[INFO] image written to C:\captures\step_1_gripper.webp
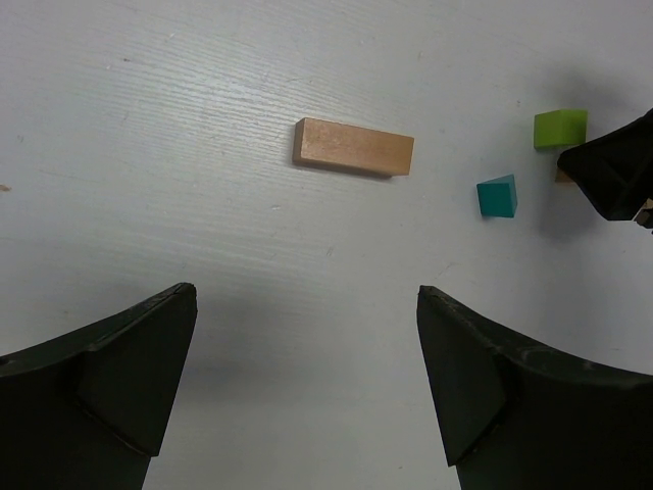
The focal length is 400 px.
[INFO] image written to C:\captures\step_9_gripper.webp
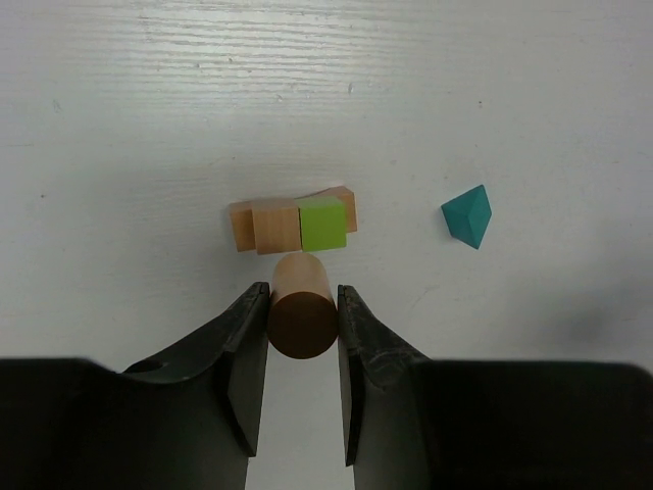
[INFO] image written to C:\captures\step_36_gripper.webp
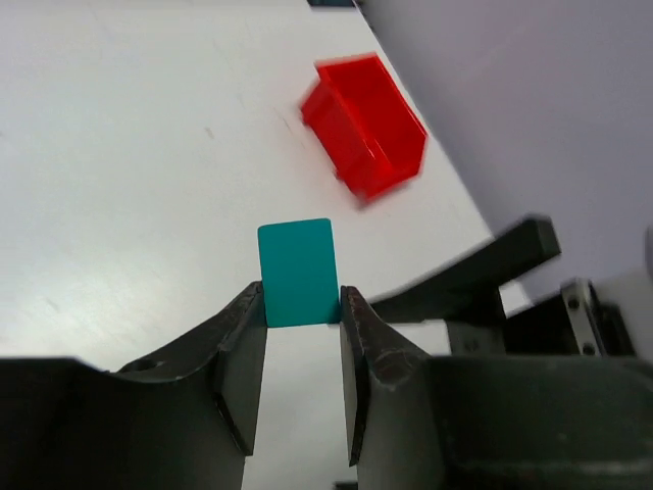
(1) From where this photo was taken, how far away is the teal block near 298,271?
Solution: The teal block near 298,271 has a depth from the camera of 14.0 cm.
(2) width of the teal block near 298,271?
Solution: A gripper closing on the teal block near 298,271 needs an opening of about 2.6 cm.
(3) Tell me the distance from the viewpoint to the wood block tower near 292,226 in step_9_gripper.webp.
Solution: Judging by eye, the wood block tower near 292,226 in step_9_gripper.webp is 21.6 cm from the camera.
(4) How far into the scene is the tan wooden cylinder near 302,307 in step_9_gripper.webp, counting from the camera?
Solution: Looking through the camera, the tan wooden cylinder near 302,307 in step_9_gripper.webp is about 12.5 cm away.
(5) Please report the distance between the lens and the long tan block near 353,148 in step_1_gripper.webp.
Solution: Along the camera's viewing axis, the long tan block near 353,148 in step_1_gripper.webp is 25.2 cm out.
